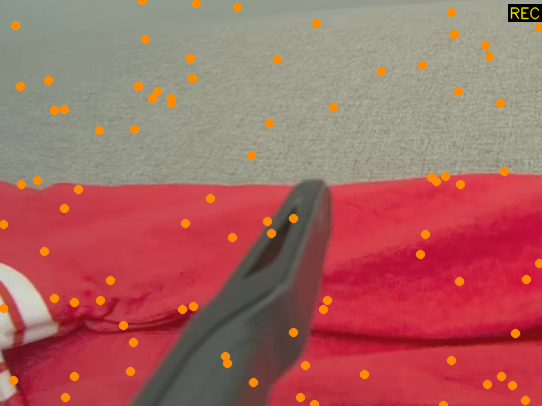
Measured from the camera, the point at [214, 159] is 34.3 cm away.
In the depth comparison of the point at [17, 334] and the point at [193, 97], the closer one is the point at [17, 334].
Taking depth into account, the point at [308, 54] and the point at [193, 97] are 8.4 cm apart.
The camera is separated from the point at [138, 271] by 27.0 cm.
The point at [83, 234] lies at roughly 30.4 cm from the camera.
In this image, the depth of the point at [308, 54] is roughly 42.2 cm.
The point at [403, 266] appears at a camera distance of 22.1 cm.
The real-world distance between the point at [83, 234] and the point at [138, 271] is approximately 4.9 cm.
